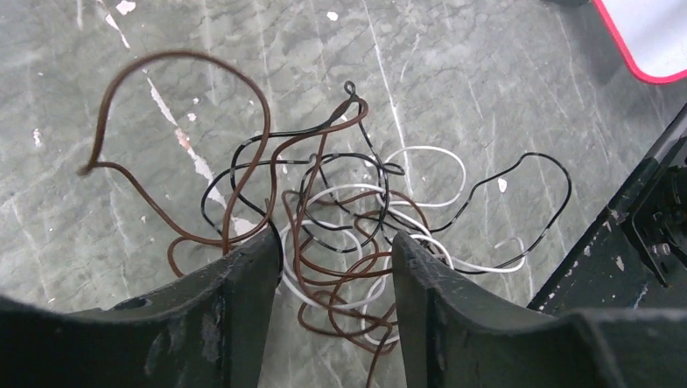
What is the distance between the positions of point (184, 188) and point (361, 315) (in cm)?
10.5

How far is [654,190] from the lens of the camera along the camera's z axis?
34.0 centimetres

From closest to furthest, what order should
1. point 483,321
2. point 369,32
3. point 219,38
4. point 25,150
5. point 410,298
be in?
point 483,321, point 410,298, point 25,150, point 219,38, point 369,32

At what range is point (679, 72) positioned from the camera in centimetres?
30.8

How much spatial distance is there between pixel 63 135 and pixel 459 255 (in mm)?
208

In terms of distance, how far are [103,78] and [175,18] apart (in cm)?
4.7

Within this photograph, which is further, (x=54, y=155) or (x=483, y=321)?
(x=54, y=155)

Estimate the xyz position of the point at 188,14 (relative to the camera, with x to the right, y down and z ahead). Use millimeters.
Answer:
(-78, -91, 191)

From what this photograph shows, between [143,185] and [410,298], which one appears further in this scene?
[143,185]

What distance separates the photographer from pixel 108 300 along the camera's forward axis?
146mm

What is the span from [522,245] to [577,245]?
6.4 cm

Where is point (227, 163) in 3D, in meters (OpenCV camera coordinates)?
(-0.055, -0.014, 0.181)

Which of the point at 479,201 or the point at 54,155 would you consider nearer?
the point at 54,155

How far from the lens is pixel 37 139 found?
0.490 ft

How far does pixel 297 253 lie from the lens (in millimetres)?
184

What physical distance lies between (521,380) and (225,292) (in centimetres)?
6.5

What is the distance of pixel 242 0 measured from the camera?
20.7 centimetres

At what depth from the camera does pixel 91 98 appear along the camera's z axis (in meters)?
0.162

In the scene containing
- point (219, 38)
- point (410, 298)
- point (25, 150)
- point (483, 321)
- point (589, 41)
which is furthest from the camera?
point (589, 41)

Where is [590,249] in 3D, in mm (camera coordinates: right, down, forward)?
(192, 43, 288)

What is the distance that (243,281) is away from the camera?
0.102 m

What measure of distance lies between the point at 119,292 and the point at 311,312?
8.1cm

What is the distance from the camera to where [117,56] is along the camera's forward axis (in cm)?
17.1
